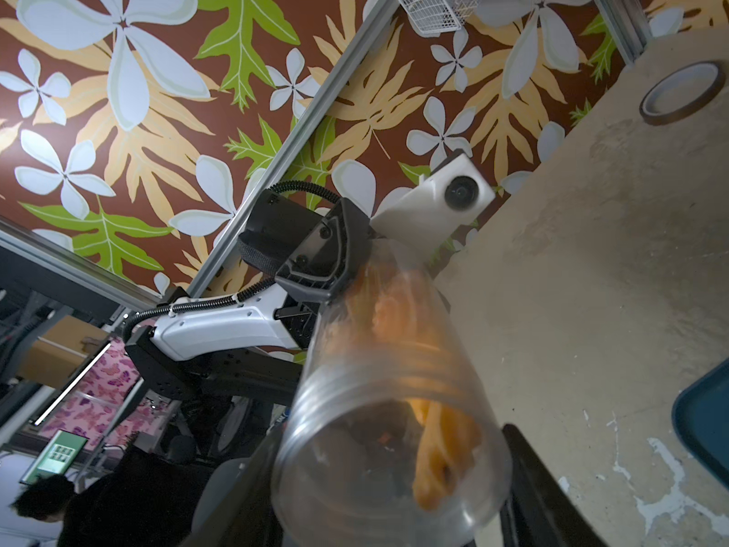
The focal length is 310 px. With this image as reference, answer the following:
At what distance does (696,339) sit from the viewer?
0.929 feet

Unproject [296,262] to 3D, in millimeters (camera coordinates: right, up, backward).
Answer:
(-40, 6, -188)

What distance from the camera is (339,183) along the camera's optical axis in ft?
2.12

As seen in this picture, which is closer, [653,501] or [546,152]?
[653,501]

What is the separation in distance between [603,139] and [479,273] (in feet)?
1.00

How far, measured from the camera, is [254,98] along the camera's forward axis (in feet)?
1.85

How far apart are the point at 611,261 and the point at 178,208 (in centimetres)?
74.7

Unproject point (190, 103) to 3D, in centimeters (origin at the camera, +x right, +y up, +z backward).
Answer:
(-30.2, 27.7, -55.9)

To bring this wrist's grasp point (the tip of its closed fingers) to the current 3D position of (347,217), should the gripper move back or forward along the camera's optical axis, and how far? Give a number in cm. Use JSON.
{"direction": "forward", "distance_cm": 7.8}

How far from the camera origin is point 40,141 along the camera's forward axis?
56.5 centimetres

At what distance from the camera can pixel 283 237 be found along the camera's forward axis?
0.27 m

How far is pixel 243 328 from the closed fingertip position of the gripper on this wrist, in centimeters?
29.2

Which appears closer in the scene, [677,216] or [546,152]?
[677,216]

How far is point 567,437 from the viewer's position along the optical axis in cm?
33.4

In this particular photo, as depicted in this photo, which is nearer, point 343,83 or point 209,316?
point 209,316

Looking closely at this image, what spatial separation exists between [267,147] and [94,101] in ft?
0.91

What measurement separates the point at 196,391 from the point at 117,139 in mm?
446

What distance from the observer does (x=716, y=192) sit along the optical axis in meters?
0.33

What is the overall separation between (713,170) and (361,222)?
0.47m

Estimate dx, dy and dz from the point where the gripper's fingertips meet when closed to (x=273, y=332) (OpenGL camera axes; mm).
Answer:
(-104, -10, -246)

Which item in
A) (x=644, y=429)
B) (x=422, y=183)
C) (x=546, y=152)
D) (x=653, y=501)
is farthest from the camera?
(x=546, y=152)

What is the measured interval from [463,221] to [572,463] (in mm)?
299

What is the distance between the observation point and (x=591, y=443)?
1.028ft

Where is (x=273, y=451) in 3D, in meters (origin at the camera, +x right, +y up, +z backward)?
(-0.024, -0.045, -0.084)

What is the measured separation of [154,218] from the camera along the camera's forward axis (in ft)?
2.10

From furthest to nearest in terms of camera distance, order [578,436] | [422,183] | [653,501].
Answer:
[578,436]
[653,501]
[422,183]

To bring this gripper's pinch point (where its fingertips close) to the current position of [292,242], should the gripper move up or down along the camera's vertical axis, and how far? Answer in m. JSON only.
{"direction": "up", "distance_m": 0.076}
